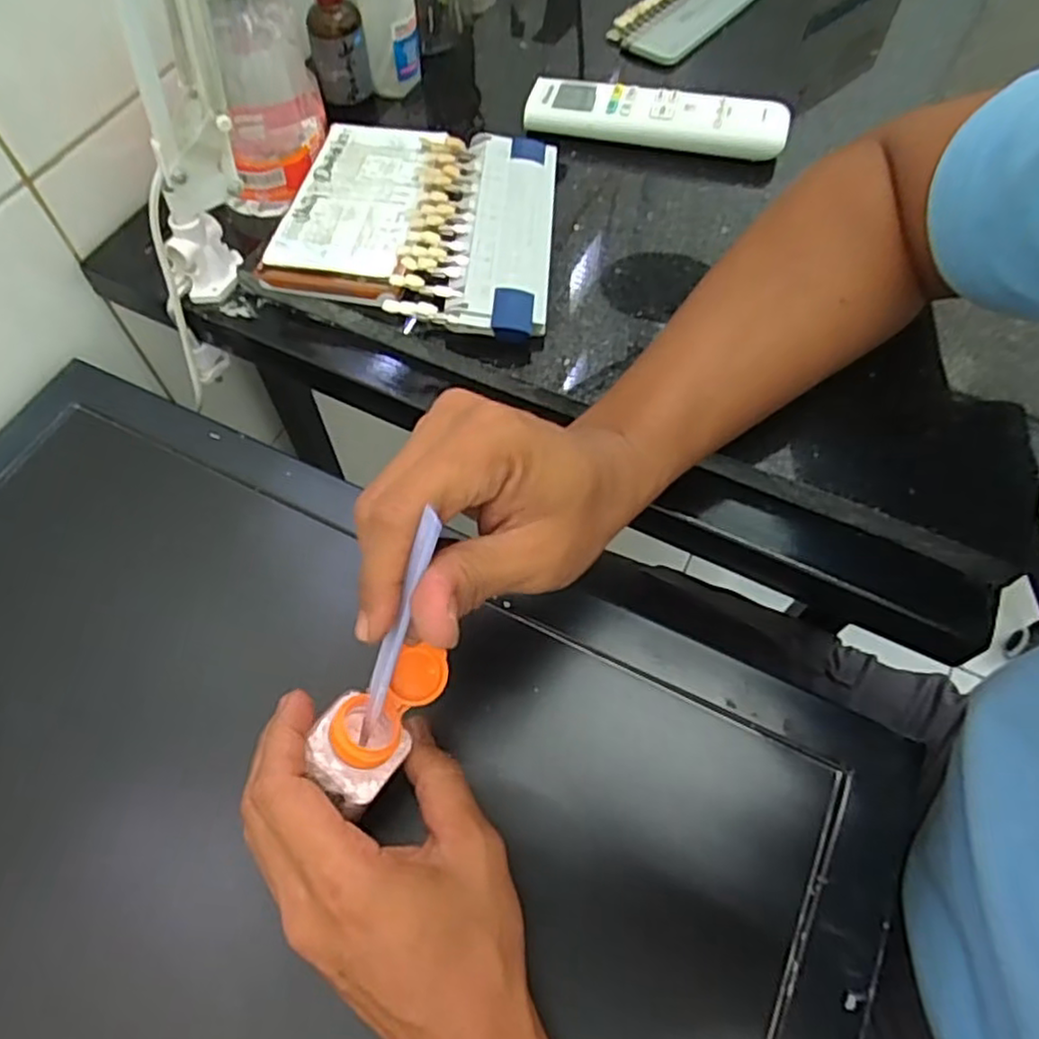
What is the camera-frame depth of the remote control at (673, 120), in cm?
48.8
